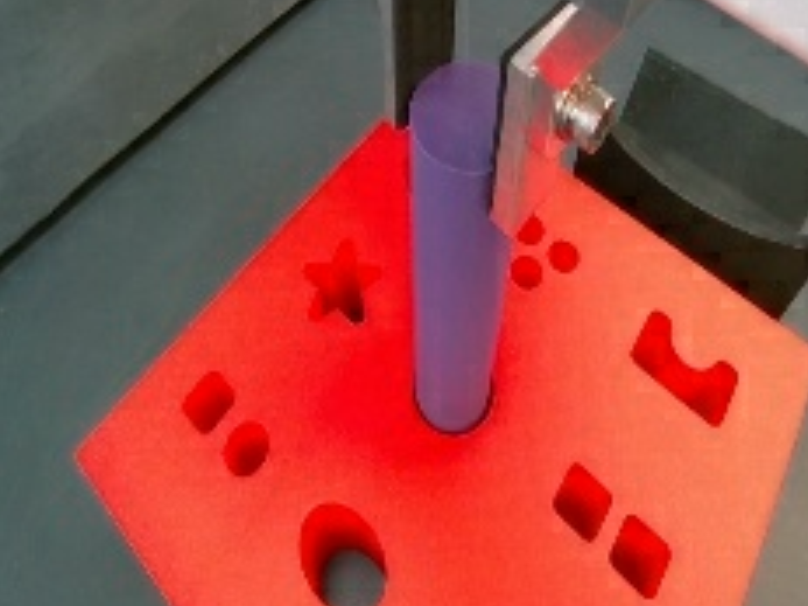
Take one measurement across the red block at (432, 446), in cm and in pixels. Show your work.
Actual span ≈ 24.7 cm
Opposite edges: (163, 361), (756, 550)
Apparent span = √((756 - 163)² + (550 - 361)²) = 622 px
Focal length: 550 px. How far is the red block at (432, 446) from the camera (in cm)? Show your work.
Depth = focal length × actual span / apparent span = 550 × 24.7 / 622 = 21.8 cm
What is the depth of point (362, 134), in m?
0.37
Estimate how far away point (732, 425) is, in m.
0.23
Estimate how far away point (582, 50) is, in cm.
11.3
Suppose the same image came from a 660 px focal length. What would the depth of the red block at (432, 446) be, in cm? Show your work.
Depth = focal length × actual span / apparent span = 660 × 24.7 / 622 = 26.2 cm
